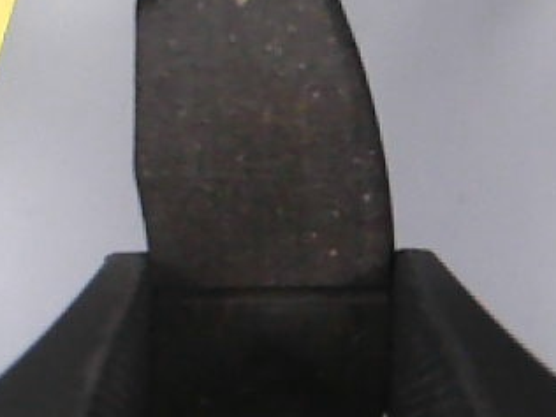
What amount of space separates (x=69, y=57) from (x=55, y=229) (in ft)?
1.022

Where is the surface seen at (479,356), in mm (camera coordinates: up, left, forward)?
(-15, -20, 91)

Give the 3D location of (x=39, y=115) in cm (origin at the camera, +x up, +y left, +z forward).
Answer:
(14.3, 36.7, 132.7)

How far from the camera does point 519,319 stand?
1169 mm

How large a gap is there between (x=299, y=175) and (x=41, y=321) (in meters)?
1.103

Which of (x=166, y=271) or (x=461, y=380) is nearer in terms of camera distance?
(x=461, y=380)

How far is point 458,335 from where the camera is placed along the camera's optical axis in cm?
9.5

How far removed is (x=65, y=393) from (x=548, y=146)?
1293mm

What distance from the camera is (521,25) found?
1.413 meters

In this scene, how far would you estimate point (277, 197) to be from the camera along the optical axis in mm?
121

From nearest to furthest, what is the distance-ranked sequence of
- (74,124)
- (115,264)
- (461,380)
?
(461,380), (115,264), (74,124)

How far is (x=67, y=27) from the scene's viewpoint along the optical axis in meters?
1.412

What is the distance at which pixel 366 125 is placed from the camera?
12.1 centimetres

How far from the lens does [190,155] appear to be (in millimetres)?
120

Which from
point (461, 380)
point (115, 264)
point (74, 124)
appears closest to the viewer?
point (461, 380)

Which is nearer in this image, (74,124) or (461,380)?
(461,380)

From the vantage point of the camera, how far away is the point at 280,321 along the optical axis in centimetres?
12.2

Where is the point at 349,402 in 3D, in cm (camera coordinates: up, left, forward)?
(-2.3, -0.8, 10.7)

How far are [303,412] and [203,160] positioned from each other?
0.124 ft

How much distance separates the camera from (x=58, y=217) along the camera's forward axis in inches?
48.86

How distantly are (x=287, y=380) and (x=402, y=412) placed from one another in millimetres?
16

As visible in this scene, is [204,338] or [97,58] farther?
[97,58]

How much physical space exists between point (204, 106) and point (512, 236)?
1161mm
